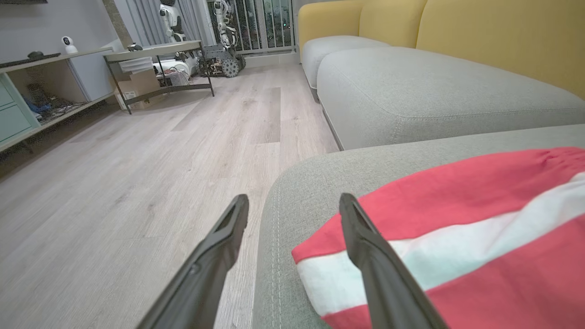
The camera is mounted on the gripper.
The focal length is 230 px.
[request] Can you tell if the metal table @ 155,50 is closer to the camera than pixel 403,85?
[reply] no
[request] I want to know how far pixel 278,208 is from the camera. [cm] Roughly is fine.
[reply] The camera is 31cm from pixel 278,208.
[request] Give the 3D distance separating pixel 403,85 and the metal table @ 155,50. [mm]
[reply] Looks like 1869mm.
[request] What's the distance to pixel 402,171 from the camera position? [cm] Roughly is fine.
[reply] I'd estimate 31cm.
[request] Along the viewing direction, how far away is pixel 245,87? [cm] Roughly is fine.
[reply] Roughly 228cm.
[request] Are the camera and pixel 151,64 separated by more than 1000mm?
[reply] yes
